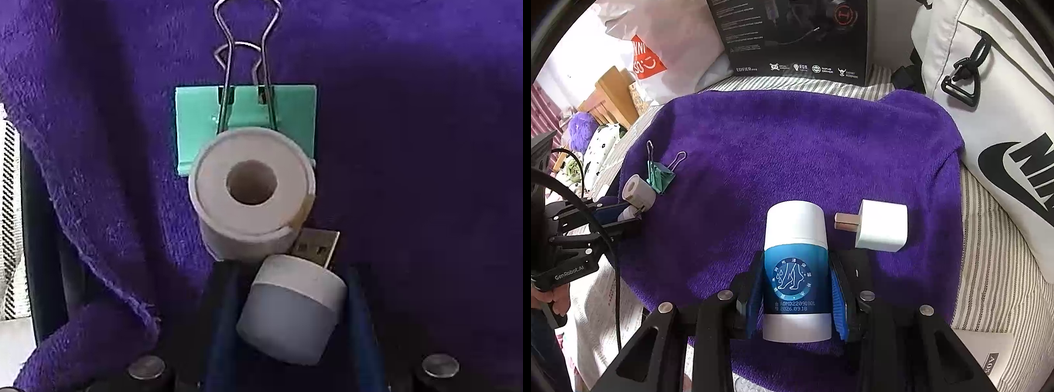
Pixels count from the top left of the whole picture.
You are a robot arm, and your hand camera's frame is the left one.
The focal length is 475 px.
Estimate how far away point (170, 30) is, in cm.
16.8
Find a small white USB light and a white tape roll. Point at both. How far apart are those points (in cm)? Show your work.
Small white USB light: pixel (289, 302), depth: about 10.5 cm
White tape roll: pixel (249, 193), depth: about 11.7 cm
Gap in the image plane: about 2.6 cm
Depth gap = 11.7 - 10.5 = 1.2 cm
Distance = sqrt(gap in the image plane^2 + depth gap^2) = sqrt(2.6^2 + 1.2^2) = 2.9 cm
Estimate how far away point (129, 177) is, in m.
0.133
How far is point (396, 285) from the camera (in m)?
0.133
